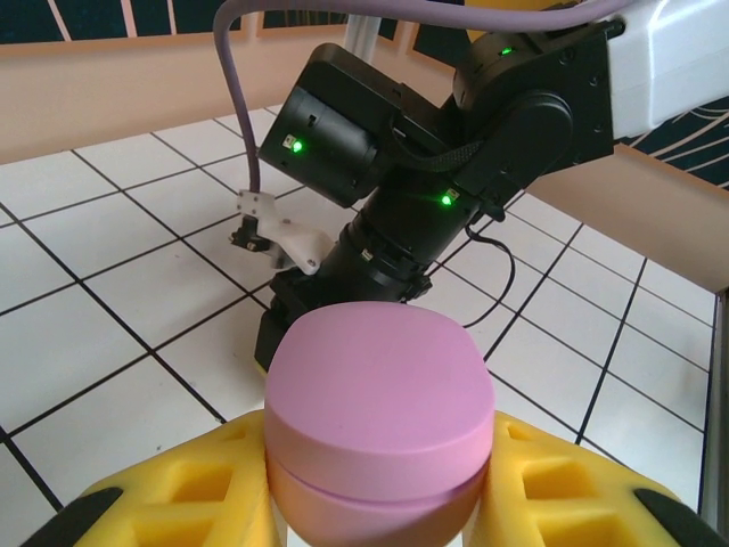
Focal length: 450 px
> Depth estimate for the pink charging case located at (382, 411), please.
From the viewpoint of this photo, the pink charging case located at (382, 411) is 2.6 inches away.
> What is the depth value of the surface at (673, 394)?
The depth of the surface at (673, 394) is 17.7 inches.
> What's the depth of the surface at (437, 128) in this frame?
Along the camera's viewing axis, the surface at (437, 128) is 9.2 inches out.
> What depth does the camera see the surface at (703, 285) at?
From where the picture was taken, the surface at (703, 285) is about 27.1 inches away.
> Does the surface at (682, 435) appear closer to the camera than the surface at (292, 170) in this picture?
no
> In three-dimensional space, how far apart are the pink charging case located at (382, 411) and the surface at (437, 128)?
Straight-line distance, the pink charging case located at (382, 411) to the surface at (437, 128): 7.8 inches.
